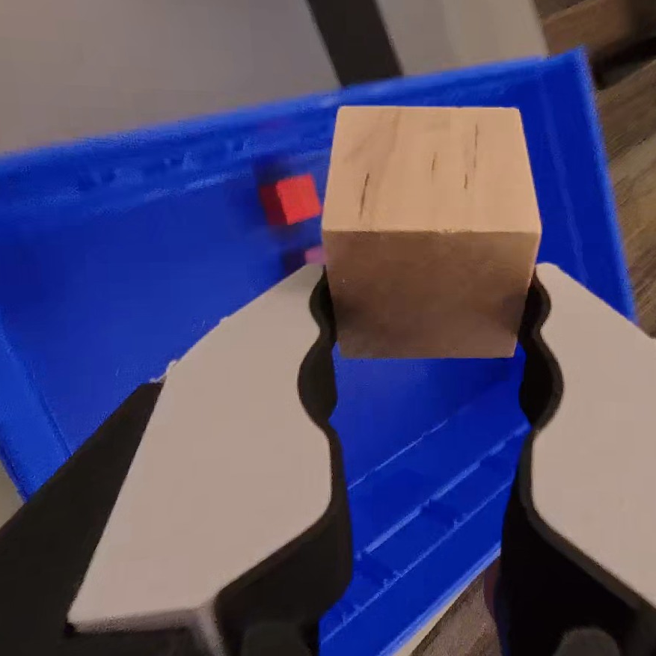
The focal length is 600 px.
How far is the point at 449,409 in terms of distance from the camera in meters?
0.390

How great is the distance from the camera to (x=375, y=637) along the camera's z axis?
0.248 metres

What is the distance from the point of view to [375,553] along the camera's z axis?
0.294 meters

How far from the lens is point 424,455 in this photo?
35.8 centimetres

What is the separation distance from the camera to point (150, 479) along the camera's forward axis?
8.1 centimetres

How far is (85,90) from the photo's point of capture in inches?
10.98
